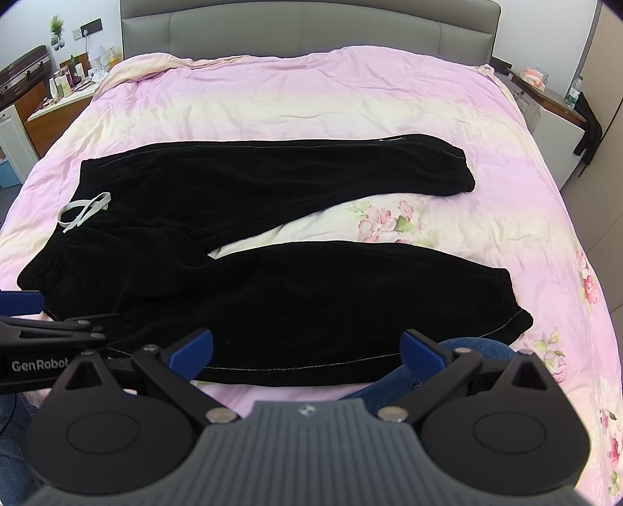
Operator: Determine whether pixel (x=238, y=171) or the grey headboard seen at (x=311, y=27) is closer to the camera.
Robot: Pixel (x=238, y=171)
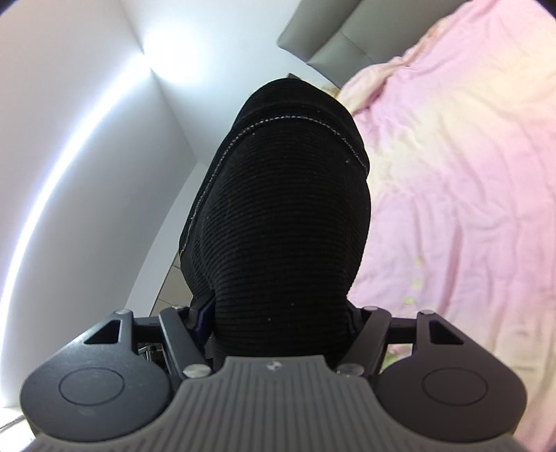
Operator: Determine whether pixel (x=203, y=116) or the grey padded headboard seen at (x=326, y=41) is closer to the camera.
Robot: The grey padded headboard seen at (x=326, y=41)
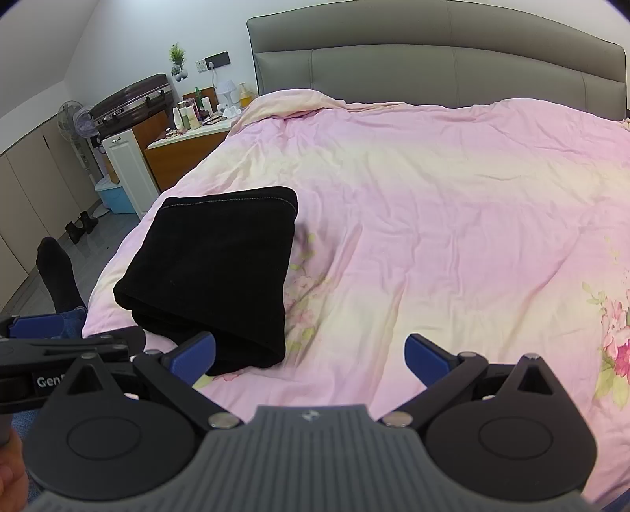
Operator: Determine whether pixel (x=388, y=440) or the headboard seen at (x=433, y=67) is closer to the camera.
Robot: Pixel (x=388, y=440)
